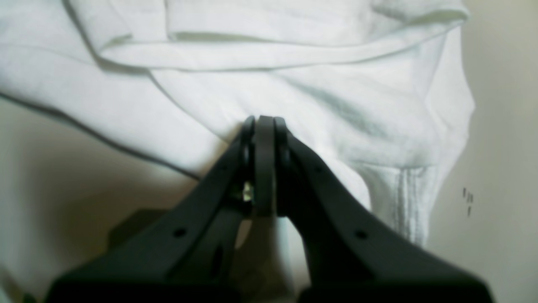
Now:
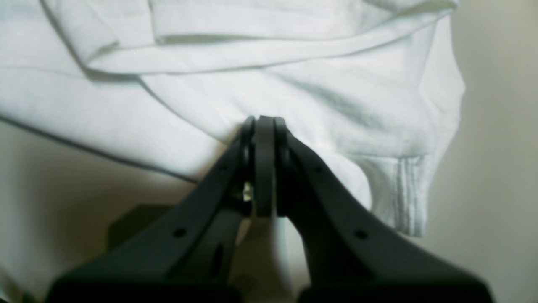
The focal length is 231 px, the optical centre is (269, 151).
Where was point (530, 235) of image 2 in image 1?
out of view
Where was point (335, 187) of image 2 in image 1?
on the gripper
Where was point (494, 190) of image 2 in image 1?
[523, 238]
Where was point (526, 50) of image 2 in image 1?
out of view
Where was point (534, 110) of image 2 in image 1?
out of view
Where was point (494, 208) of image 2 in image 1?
[523, 256]
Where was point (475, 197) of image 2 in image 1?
[505, 245]
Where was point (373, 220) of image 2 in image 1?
on the gripper
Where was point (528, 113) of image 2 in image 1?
out of view
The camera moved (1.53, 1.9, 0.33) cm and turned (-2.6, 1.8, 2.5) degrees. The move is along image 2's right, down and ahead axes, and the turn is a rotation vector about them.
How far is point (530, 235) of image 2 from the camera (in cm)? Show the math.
In image 1: out of view, so can't triangulate
Depth by eye ≈ 18.2 cm
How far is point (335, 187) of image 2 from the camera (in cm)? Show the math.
In image 1: it moves with the camera, so can't triangulate
Depth by eye ≈ 7.3 cm
